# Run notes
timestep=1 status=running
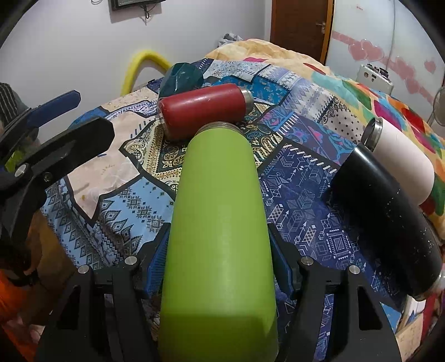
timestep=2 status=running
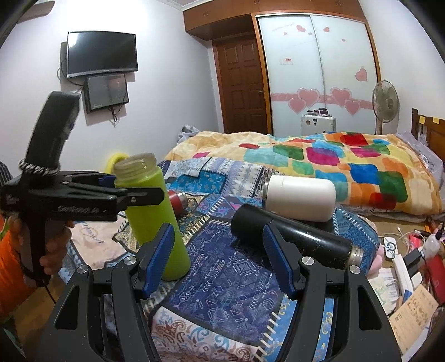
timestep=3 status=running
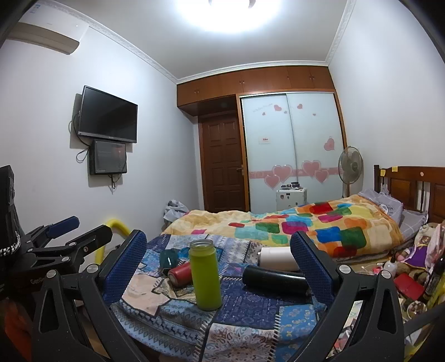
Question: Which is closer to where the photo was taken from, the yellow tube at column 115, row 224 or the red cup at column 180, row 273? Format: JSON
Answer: {"estimate": "red cup"}

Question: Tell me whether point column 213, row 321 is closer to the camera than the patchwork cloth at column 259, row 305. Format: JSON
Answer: {"estimate": true}

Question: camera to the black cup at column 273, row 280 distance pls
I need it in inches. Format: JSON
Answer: {"estimate_in": 14.7}

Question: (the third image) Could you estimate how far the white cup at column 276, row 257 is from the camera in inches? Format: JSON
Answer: {"estimate_in": 18.5}

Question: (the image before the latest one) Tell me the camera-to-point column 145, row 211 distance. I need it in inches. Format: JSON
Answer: {"estimate_in": 6.9}

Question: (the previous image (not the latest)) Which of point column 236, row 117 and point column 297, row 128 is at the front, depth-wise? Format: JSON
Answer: {"estimate": "point column 297, row 128"}

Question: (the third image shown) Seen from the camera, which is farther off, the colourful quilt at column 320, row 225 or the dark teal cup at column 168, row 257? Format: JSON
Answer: {"estimate": "colourful quilt"}

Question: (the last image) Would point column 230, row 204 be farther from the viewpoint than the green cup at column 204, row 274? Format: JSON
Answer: {"estimate": true}

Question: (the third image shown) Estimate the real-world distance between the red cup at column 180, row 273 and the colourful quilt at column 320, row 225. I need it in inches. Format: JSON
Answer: {"estimate_in": 33.5}

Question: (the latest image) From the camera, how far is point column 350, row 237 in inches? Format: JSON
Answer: {"estimate_in": 27.0}

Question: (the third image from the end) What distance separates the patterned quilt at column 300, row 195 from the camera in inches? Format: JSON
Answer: {"estimate_in": 6.4}

